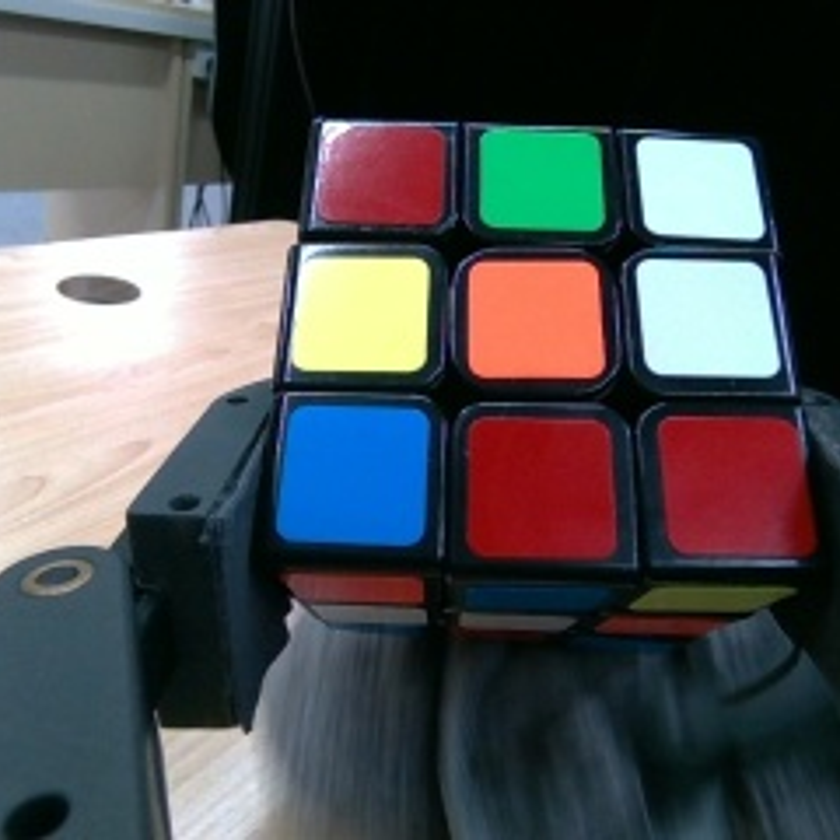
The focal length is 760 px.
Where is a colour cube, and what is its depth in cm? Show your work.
Pixel: (537, 453)
Edges: (279, 368), (800, 395)
Size in the image = sqrt((800 - 279)^2 + (395 - 368)^2) = 522 px
Physical size ≈ 6.0 cm
Depth = focal length * physical size / size in the image = 760 * 6.0 / 522 = 8.7 cm
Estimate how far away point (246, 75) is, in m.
1.479
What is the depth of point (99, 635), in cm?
6.2
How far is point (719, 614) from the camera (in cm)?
9.2
